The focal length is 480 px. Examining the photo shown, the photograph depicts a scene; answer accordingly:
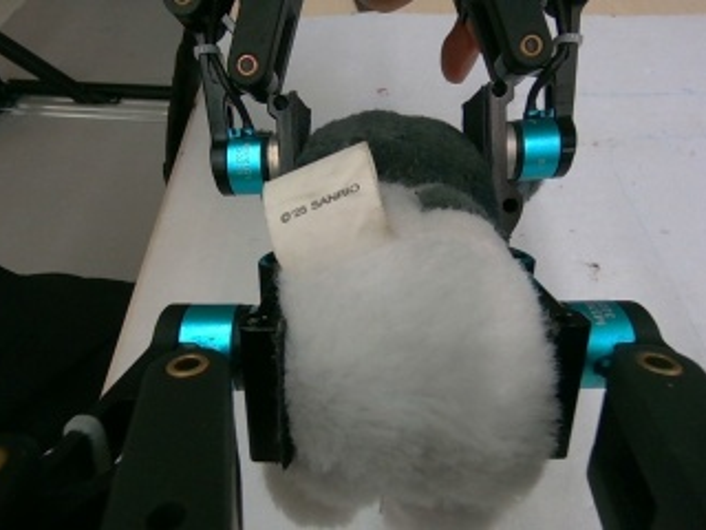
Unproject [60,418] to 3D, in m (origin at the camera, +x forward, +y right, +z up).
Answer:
(0.364, -0.226, -0.119)

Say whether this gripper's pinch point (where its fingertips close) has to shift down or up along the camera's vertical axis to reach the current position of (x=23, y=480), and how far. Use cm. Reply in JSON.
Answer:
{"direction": "down", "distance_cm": 1.7}

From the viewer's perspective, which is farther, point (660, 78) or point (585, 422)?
point (660, 78)

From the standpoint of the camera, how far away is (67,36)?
181.8 centimetres

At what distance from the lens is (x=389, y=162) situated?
0.316ft

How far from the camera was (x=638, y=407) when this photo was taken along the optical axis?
0.206 ft

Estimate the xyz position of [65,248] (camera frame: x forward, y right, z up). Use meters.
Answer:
(1.180, -0.722, 0.042)

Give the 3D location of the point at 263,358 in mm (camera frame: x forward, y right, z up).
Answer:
(81, -15, -16)

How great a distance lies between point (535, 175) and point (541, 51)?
28 millimetres

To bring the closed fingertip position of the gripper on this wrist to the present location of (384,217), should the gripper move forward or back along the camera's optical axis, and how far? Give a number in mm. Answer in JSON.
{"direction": "back", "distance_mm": 45}

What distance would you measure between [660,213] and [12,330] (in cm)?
49.1

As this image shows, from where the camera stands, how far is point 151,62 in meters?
1.703

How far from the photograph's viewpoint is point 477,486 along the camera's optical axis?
65 mm

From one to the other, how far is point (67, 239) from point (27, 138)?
496 mm

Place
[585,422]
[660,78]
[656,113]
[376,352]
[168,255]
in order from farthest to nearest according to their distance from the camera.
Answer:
1. [660,78]
2. [656,113]
3. [168,255]
4. [585,422]
5. [376,352]

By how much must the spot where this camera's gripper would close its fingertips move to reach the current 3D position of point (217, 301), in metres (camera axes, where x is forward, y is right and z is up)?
(0.148, -0.080, -0.014)

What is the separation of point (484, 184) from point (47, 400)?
0.394 metres

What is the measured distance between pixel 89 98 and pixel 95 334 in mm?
1424

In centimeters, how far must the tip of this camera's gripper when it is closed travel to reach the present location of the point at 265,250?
17.5

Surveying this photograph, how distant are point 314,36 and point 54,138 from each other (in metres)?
1.360

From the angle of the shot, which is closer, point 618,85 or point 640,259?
point 640,259

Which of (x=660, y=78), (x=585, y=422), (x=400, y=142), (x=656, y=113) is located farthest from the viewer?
(x=660, y=78)

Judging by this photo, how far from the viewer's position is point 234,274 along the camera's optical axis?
0.268 meters

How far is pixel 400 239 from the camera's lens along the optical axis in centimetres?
6.6

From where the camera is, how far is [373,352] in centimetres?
6.2

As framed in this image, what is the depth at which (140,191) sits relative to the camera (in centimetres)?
130.7
